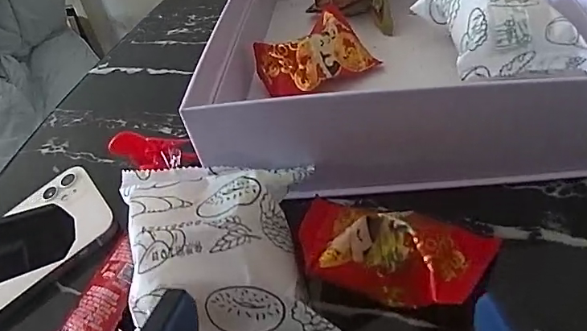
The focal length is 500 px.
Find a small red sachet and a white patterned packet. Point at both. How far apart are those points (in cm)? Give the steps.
Small red sachet: pixel (404, 260), depth ≈ 18.5 cm
White patterned packet: pixel (208, 234), depth ≈ 17.1 cm
Offset across the image ≈ 7.3 cm
Depth offset = 18.5 − 17.1 = 1.4 cm
Straight-line distance = √(offset across the image² + depth offset²) = √(7.3² + 1.4²) = 7.4 cm
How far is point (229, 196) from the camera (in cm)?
18.6
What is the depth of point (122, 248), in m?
0.23
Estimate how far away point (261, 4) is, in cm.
35.4
